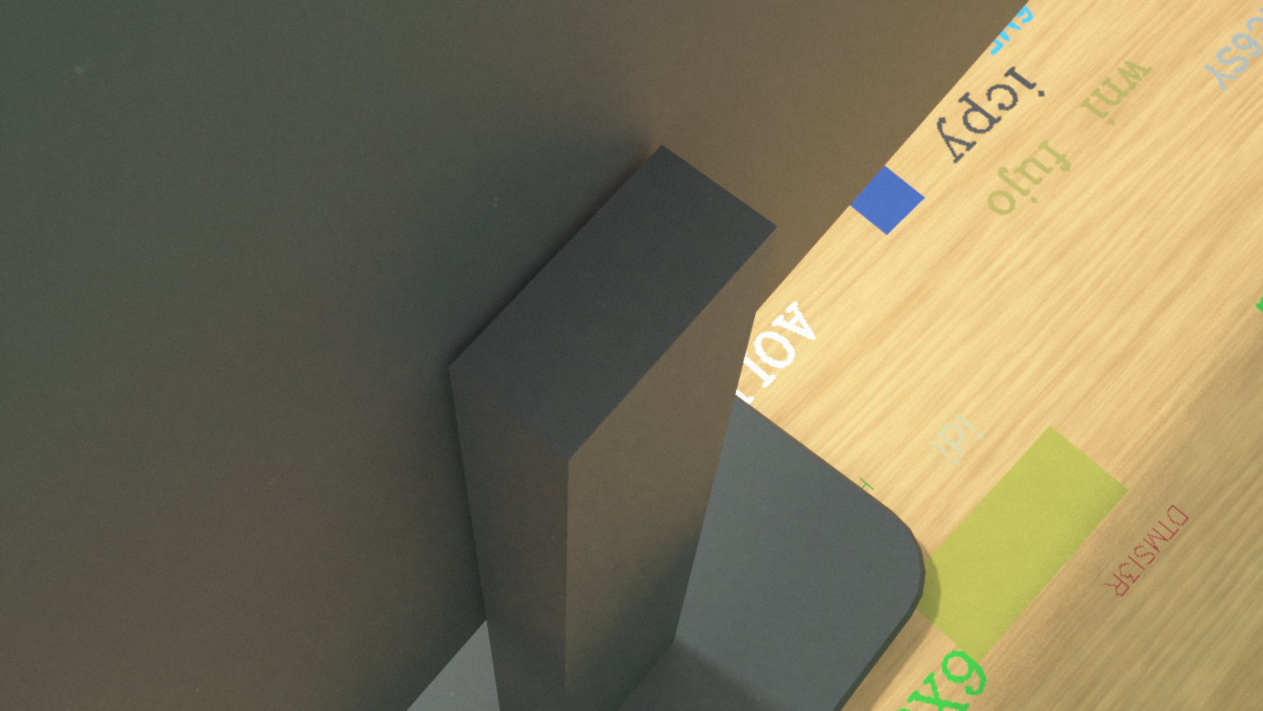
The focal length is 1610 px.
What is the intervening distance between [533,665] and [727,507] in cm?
15.3

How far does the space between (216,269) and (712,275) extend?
0.106 meters

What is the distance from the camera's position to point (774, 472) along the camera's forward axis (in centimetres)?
54.2

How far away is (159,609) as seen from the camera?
0.226 m

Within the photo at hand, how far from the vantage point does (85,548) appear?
7.70 inches

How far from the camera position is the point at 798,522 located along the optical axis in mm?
535

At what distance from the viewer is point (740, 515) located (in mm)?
535

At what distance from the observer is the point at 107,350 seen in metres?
0.171

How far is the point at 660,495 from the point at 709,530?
19.8 cm

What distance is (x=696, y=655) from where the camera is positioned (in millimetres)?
515

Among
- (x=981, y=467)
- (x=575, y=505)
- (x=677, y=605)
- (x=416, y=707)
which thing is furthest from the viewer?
(x=981, y=467)

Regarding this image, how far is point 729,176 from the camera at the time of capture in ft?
1.089

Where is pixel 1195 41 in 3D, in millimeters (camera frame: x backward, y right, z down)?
(-637, 223, -124)

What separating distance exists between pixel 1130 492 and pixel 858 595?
0.107 metres

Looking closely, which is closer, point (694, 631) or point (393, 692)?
point (393, 692)

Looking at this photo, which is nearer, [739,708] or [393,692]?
[393,692]

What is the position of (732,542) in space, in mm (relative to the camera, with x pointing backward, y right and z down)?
(-531, 33, 62)

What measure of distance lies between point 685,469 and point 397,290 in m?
0.129

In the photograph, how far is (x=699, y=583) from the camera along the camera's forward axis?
1.722 ft

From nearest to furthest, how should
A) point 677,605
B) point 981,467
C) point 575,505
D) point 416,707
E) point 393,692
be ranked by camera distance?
1. point 575,505
2. point 393,692
3. point 677,605
4. point 416,707
5. point 981,467

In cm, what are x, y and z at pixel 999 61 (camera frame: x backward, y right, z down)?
(-62.9, 14.4, -11.5)

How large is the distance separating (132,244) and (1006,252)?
0.471m

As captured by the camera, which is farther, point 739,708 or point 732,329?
point 739,708
